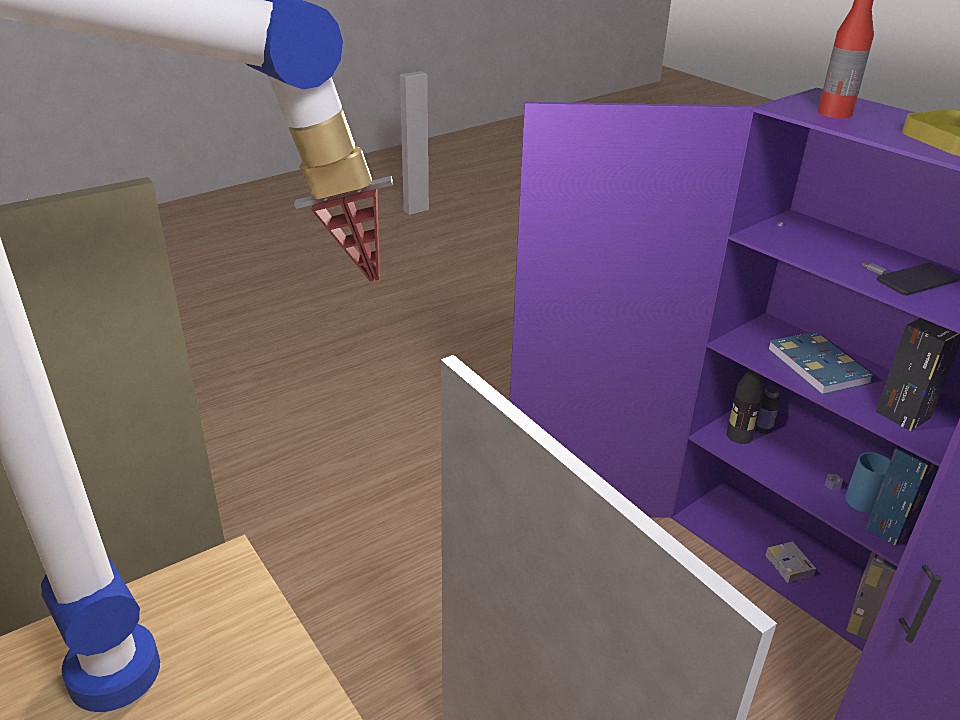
The point at <123, 569> nearer to the lens than the point at <677, 270>? Return JSON.
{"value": true}
What's the distance to the point at <566, 634> from the camera position in m? Return JSON.
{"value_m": 1.08}
Let me know the depth of the point at <209, 173>. [m] Return JSON.
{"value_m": 3.75}
